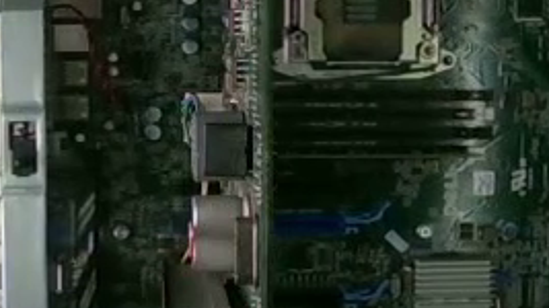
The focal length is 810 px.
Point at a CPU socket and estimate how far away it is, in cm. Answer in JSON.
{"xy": [360, 1], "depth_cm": 43.2}
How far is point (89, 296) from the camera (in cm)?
40.0
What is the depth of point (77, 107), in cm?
42.3
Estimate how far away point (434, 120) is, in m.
0.435
